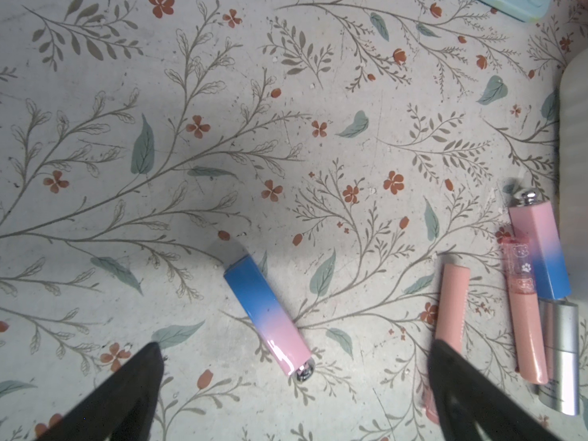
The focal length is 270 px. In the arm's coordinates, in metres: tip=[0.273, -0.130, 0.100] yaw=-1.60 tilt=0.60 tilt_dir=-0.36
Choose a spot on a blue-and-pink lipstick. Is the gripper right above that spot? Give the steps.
Blue-and-pink lipstick: at (267, 315)
Where the gripper would land: (269, 305)
Gap right in the picture ≈ -0.002 m
Gap up in the picture ≈ -0.005 m
Picture right, in the arm's axes = (cos(yaw), sin(yaw)) = (cos(-1.60), sin(-1.60)) = (-0.029, -1.000)
Picture up, in the arm's axes = (-sin(yaw), cos(yaw)) = (1.000, -0.029)
Move = gap right · picture right + gap up · picture up = -0.002 · (-0.029, -1.000) + (-0.005) · (1.000, -0.029) = (-0.005, 0.002) m
Goal = tip + move = (0.273, -0.130) + (-0.005, 0.002) = (0.268, -0.128) m
Distance to move = √((-0.005)² + 0.002²) = 0.005 m
Lined up (within 0.02 m)? 0.005 < 0.02, so yes
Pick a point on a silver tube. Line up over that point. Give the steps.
Silver tube: at (560, 360)
Where the gripper would land: (269, 305)
Gap right in the picture ≈ 0.225 m
Gap up in the picture ≈ -0.052 m
Picture right, in the arm's axes = (cos(yaw), sin(yaw)) = (cos(-1.60), sin(-1.60)) = (-0.029, -1.000)
Picture up, in the arm's axes = (-sin(yaw), cos(yaw)) = (1.000, -0.029)
Move = gap right · picture right + gap up · picture up = 0.225 · (-0.029, -1.000) + (-0.052) · (1.000, -0.029) = (-0.059, -0.223) m
Goal = tip + move = (0.273, -0.130) + (-0.059, -0.223) = (0.214, -0.353) m
Distance to move = √((-0.059)² + (-0.223)²) = 0.231 m
Lined up before the move (within 0.02 m)? 0.231 ≥ 0.02, so no
